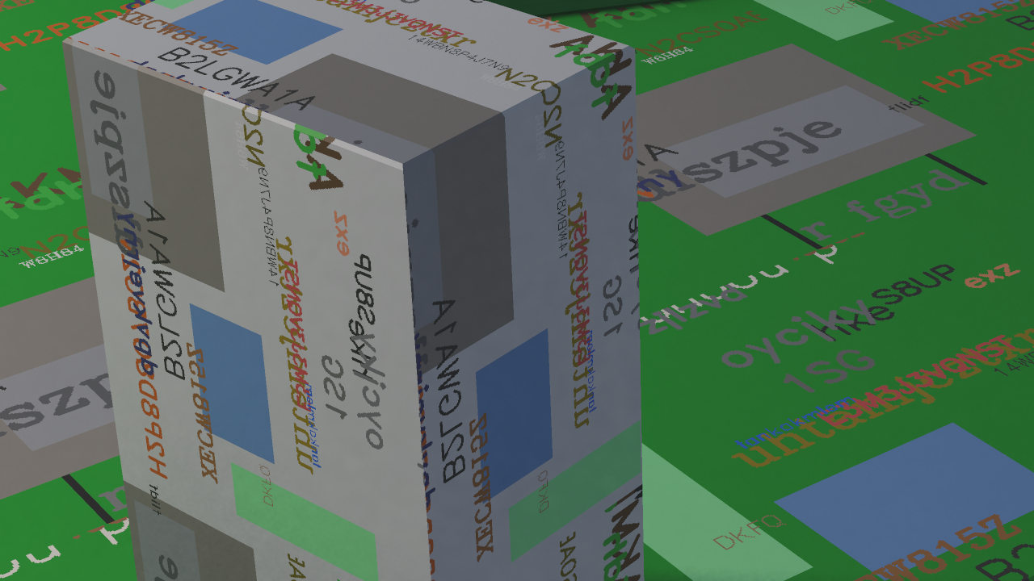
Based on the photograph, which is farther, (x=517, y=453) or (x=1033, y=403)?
(x=1033, y=403)

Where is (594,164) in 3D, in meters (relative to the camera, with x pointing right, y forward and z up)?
(0.015, 0.482, 0.024)

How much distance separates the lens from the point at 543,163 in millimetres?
469

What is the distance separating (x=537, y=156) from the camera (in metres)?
0.468

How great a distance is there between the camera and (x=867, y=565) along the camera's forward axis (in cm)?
60.3

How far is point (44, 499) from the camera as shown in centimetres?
64.1

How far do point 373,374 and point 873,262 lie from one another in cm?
29.5

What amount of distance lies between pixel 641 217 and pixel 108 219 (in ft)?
0.923

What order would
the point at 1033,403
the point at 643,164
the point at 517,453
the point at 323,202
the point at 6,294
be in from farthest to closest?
the point at 643,164 > the point at 6,294 > the point at 1033,403 > the point at 517,453 > the point at 323,202

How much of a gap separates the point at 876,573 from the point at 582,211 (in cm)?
16.1

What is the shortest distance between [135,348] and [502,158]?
0.104 meters

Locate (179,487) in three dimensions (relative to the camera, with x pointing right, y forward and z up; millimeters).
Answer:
(-71, 531, -42)

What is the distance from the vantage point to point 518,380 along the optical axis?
0.485 m

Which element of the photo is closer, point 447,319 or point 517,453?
point 447,319

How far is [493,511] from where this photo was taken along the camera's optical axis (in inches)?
19.36

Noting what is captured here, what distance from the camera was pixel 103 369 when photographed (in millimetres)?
696

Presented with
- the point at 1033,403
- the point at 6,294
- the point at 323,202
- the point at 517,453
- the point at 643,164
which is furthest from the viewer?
the point at 643,164

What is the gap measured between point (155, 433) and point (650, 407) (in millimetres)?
179

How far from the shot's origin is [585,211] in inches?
19.07

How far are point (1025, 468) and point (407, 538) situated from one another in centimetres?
21.5

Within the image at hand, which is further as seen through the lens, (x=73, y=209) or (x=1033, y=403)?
(x=73, y=209)

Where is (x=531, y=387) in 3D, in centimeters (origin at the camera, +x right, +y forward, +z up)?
(0.3, 48.9, -1.9)

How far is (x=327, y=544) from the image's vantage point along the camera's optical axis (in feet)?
1.647
